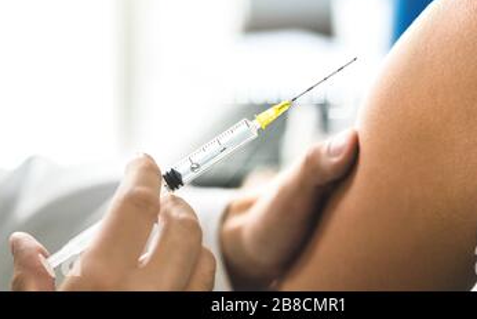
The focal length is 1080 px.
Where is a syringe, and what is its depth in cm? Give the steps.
Pixel: (199, 162)
Edges: (50, 264), (356, 57)
Span in pixels = √((356 - 50)² + (264 - 57)²) = 369 px
Real span ≈ 12.4 cm
Distance from the camera = focal length · real span / span in pixels = 1080 · 12.4 / 369 = 36.3 cm
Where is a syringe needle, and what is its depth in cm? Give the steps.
Pixel: (321, 80)
Edges: (291, 101), (356, 57)
Span in pixels = √((356 - 291)² + (101 - 57)²) = 78 px
Real span ≈ 2.7 cm
Distance from the camera = focal length · real span / span in pixels = 1080 · 2.7 / 78 = 37.4 cm
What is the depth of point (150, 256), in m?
0.316
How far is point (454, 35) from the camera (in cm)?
34.6
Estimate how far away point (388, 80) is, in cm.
36.2
